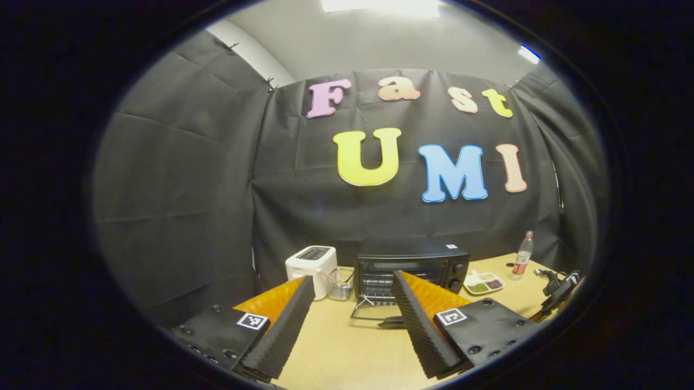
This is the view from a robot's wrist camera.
How far does the toaster at (310,262) lie from the point of view of this shot (cm)?
51.2cm
Which is the more distant of point (225,158) and the rack at (374,282)?
Point (225,158)
Of point (303,267) and point (355,330), which lies nearer to the camera?
Point (355,330)
What is the depth value of point (291,220) (cm)?
91.2cm
What's the camera depth reading for point (413,147) (cm)?
81.0cm
Relative to point (438,297), how far back does point (204,191) sit (cm)?
52.0cm
Between point (303,267) and the toaster at (310,262), what's the distance (cm)?
3.1cm
